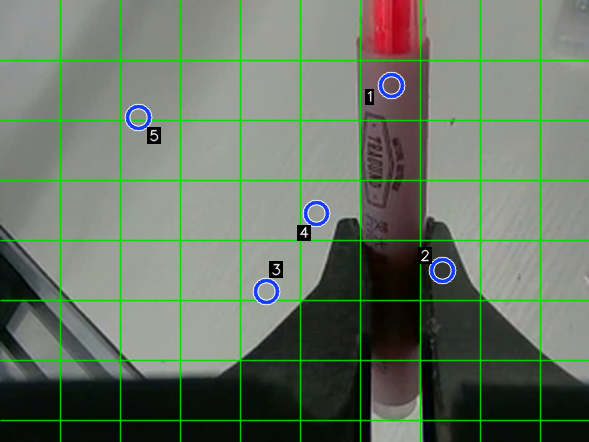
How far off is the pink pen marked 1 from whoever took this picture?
approx. 4.1in
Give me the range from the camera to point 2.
approx. 4.6in
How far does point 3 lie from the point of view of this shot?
approx. 15.8in
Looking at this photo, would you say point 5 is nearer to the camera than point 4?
no
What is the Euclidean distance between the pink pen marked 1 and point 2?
approx. 1.2in
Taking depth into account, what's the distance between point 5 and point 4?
approx. 5.7in
